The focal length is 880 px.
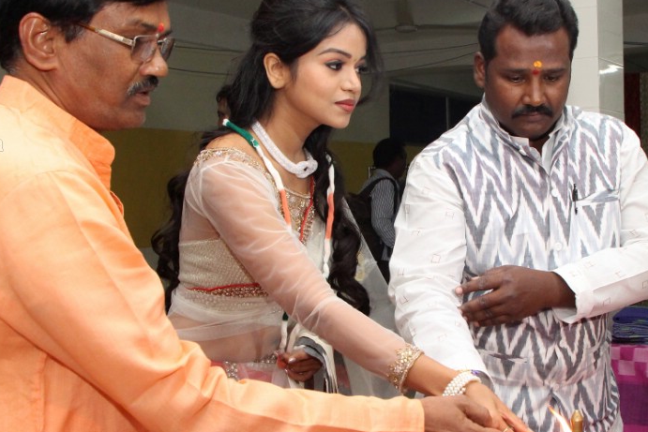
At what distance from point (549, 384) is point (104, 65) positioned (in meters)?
1.11

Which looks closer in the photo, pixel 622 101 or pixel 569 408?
pixel 569 408

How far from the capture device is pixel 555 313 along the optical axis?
1794 mm

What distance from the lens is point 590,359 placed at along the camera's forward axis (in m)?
1.86

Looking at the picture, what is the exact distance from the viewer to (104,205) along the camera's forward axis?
3.68 ft

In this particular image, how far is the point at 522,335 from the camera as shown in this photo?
1.82 metres

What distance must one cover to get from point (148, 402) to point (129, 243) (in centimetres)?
20

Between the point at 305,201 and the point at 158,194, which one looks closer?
the point at 305,201

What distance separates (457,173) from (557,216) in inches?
9.5

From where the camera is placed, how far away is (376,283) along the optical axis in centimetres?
208

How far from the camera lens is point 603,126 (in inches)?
79.8

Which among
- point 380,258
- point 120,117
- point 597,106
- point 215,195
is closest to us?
point 120,117

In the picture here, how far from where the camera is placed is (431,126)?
39.7 feet

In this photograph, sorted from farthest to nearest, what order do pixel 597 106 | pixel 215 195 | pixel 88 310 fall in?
pixel 597 106
pixel 215 195
pixel 88 310

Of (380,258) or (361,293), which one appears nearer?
(361,293)

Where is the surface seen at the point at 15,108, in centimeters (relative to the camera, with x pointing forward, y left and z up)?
(121, 40, 14)

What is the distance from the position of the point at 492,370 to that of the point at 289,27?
32.7 inches

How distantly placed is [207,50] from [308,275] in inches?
302

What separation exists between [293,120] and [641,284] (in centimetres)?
82

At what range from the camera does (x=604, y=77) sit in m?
4.01

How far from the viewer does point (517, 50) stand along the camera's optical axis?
6.37ft

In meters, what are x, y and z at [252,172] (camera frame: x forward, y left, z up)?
(1.72, 0.14, 0.08)

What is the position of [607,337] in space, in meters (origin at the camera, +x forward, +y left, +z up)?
(1.94, -0.65, -0.28)
